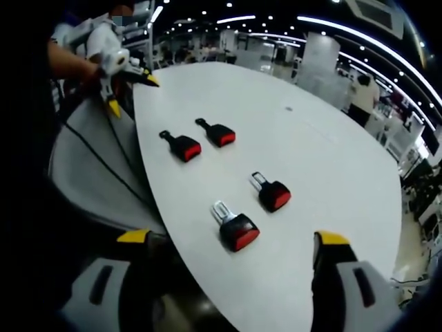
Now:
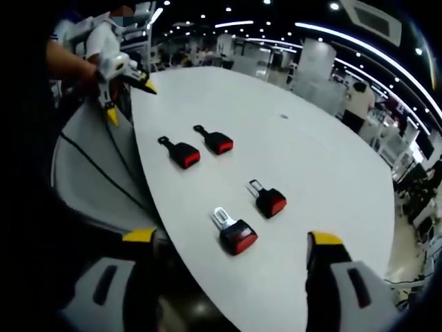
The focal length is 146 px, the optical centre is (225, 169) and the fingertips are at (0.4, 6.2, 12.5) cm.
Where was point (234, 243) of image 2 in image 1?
[234, 239]
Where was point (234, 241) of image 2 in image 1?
[235, 237]
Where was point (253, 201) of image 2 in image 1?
[256, 194]
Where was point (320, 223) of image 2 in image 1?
[325, 218]
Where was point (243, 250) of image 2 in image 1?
[244, 246]
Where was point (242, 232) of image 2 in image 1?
[243, 226]
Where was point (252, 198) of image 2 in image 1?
[254, 191]
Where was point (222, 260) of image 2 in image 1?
[222, 256]
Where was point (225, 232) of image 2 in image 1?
[225, 227]
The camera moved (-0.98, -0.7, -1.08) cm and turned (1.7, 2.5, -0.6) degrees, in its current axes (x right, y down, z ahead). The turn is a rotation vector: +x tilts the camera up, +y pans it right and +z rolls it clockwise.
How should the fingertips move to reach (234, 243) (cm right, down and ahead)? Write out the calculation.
In image 1: (234, 239)
Lens distortion: small
With the camera's turn undone = (234, 239) rotated by (-1.7, -2.5, 0.6) degrees = (227, 244)
Disparity in x = 227 - 234 = -7 px, too small to triangulate
Depth ≈ 20.1 cm
Right of the camera ≈ 1.4 cm
Down from the camera ≈ 11.2 cm
Offset = (right, down, depth) - fingertips = (1.4, 11.2, 20.1) - (0.4, 6.2, 12.5) = (1.0, 5.0, 7.6) cm
Between the fingers? no
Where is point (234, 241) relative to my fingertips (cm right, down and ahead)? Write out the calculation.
In image 1: (235, 237)
Lens distortion: small
With the camera's turn undone = (235, 237) rotated by (-1.7, -2.5, 0.6) degrees = (228, 242)
Disparity in x = 228 - 234 = -6 px, too small to triangulate
Depth ≈ 20.2 cm
Right of the camera ≈ 1.4 cm
Down from the camera ≈ 10.9 cm
Offset = (right, down, depth) - fingertips = (1.4, 10.9, 20.2) - (0.4, 6.2, 12.5) = (1.0, 4.7, 7.7) cm
Between the fingers? no
